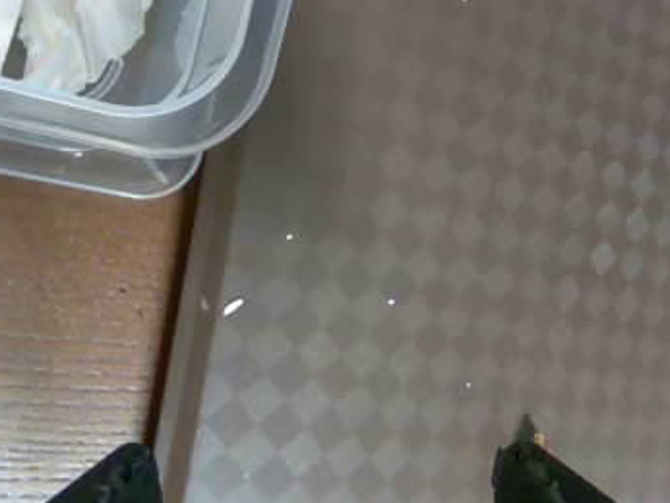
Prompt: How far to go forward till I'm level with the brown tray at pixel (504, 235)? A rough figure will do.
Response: Roughly 155 millimeters.

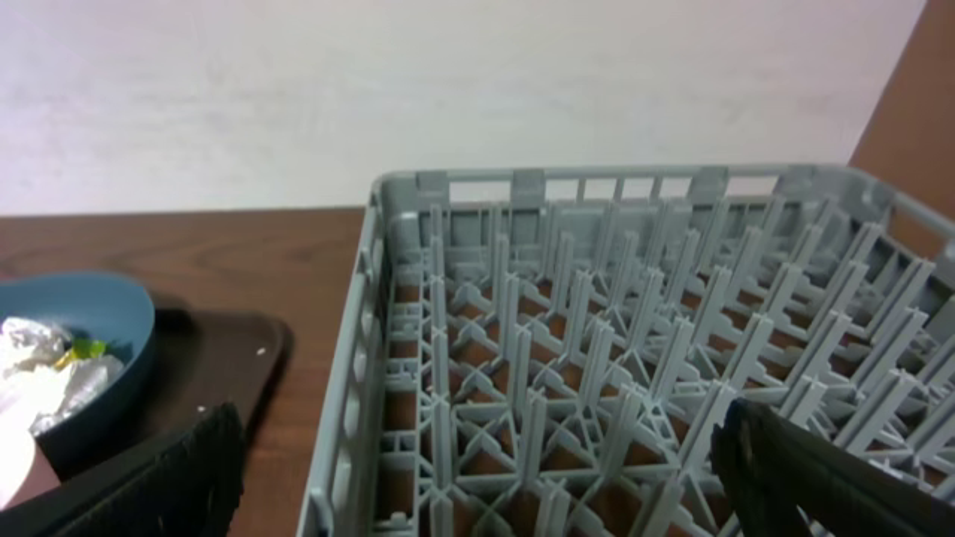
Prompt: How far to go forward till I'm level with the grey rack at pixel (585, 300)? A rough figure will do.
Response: Roughly 243 millimeters.

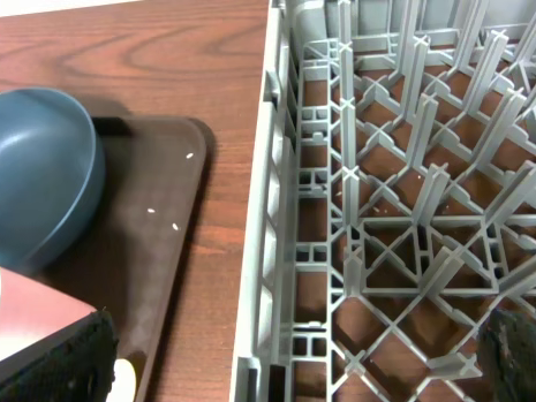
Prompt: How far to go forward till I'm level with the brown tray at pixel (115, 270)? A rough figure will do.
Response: Roughly 196 millimeters.

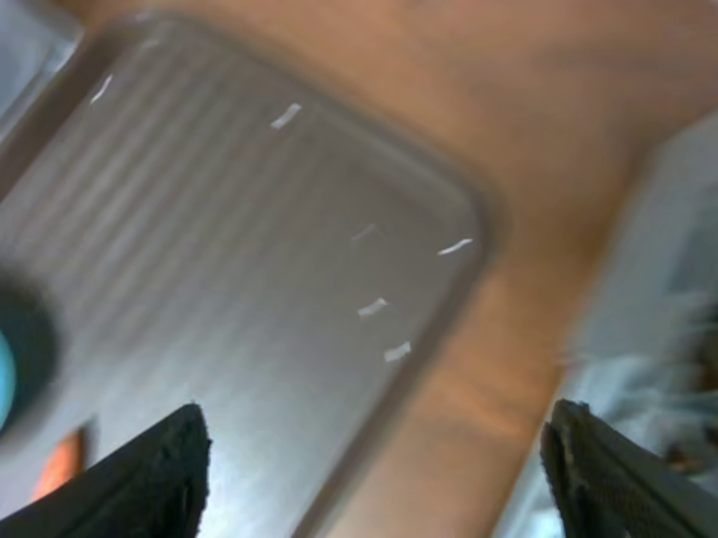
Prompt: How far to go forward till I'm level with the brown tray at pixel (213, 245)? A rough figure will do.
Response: Roughly 211 millimeters.

